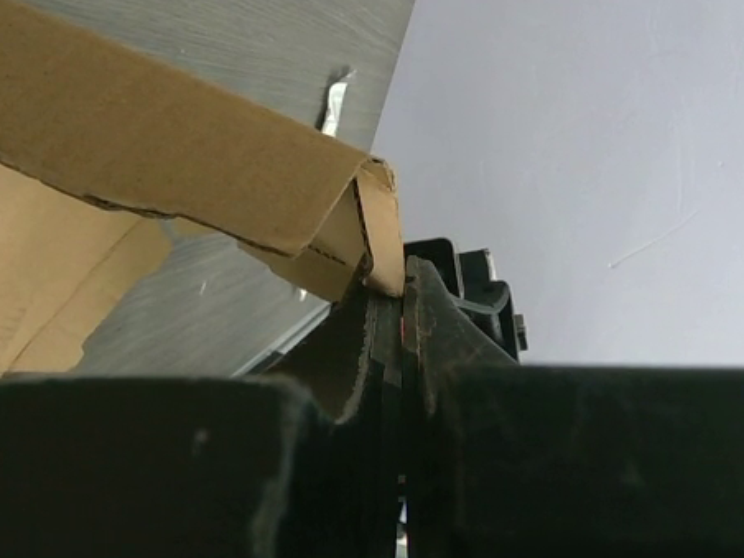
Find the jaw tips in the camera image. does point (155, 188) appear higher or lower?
higher
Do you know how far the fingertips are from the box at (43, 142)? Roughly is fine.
0.08 m
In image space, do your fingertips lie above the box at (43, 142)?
no
